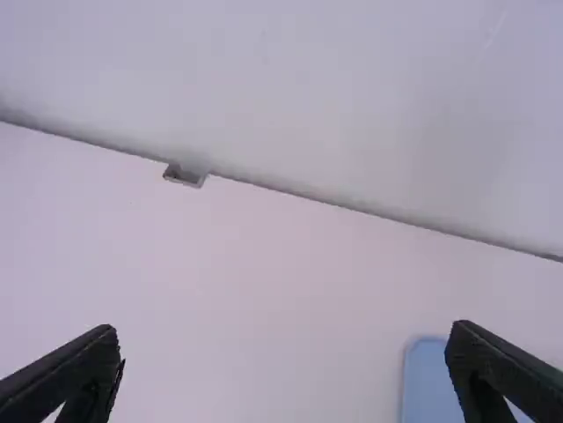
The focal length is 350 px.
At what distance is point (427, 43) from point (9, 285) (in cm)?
54.7

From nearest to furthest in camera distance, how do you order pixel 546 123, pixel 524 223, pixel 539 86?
pixel 539 86 → pixel 546 123 → pixel 524 223

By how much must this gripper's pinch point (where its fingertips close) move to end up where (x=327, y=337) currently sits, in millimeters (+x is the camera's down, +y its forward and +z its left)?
(113, 321, -54)

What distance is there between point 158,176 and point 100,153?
0.107m

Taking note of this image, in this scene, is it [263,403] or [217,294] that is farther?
[217,294]

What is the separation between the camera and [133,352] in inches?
15.42

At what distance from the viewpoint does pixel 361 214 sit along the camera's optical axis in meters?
0.520

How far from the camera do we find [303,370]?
1.293 feet

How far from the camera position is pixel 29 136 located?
555mm

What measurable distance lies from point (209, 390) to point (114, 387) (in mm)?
320

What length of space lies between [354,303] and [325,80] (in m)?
0.273

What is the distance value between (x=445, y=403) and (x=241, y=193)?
0.373 metres

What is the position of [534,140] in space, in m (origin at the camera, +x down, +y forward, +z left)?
(-0.083, 0.379, -0.280)

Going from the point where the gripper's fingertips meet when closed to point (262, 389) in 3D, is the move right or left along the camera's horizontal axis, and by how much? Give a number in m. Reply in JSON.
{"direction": "left", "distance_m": 0.023}

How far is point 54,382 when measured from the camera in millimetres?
69

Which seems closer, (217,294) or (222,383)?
(222,383)

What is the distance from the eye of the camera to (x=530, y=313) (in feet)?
1.484

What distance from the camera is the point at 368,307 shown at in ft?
1.445

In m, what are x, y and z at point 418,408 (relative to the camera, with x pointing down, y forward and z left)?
(0.213, 0.377, -0.150)

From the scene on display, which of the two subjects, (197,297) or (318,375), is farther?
(197,297)

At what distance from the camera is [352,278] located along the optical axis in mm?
461

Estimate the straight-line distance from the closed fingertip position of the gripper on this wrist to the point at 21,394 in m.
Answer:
0.058

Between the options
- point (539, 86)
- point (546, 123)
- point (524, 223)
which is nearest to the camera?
point (539, 86)

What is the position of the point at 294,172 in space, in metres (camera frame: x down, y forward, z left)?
(-0.065, 0.521, -0.018)

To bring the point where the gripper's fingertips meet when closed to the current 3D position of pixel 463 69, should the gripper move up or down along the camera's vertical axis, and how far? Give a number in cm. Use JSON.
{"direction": "up", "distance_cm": 17.9}

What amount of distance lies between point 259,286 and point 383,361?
174 millimetres

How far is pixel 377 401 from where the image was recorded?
1.253ft
